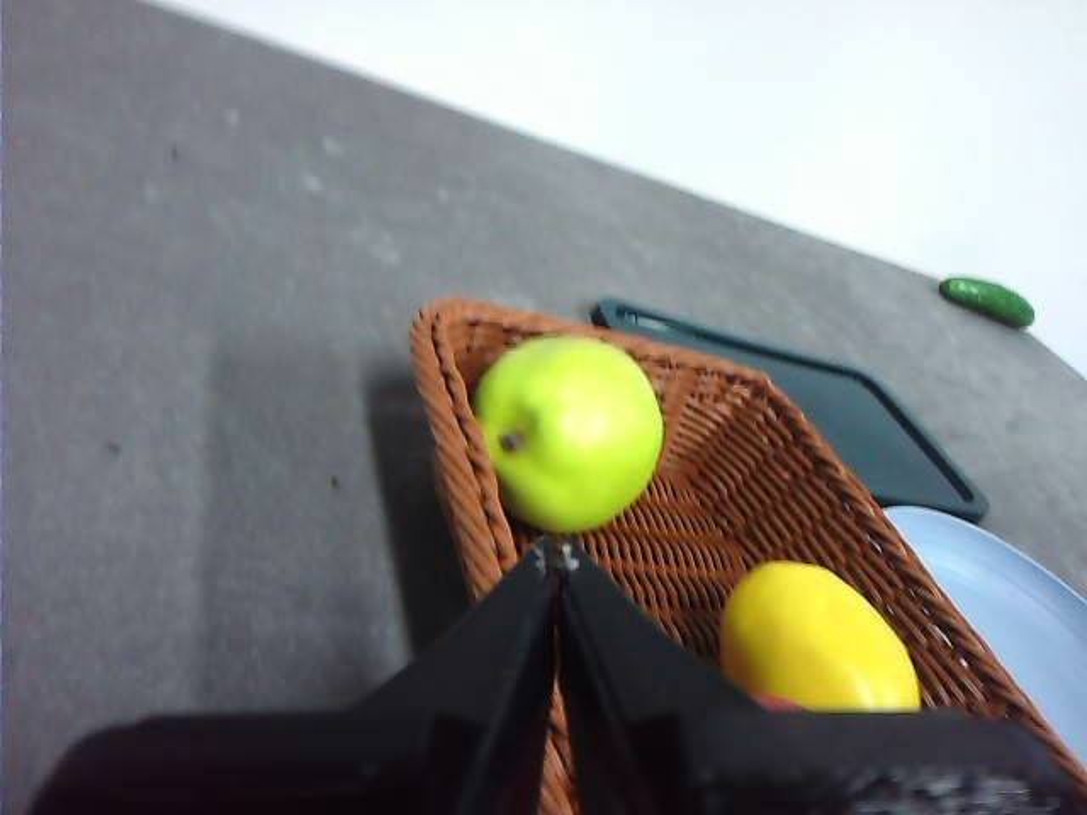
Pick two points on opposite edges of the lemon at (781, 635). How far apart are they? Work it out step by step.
Physical span: about 5.7 cm
Endpoints: (719, 635), (897, 635)
Apparent span = 897 - 719 = 178 px
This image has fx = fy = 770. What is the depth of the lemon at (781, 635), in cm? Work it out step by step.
Distance = focal length * physical span / apparent span = 770 * 5.7 / 178 = 24.7 cm
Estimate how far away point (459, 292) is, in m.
0.456
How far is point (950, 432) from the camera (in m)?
0.633
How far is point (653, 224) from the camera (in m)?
0.731
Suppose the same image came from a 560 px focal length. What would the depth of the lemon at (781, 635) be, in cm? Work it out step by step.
Distance = focal length * physical span / apparent span = 560 * 5.7 / 178 = 17.9 cm
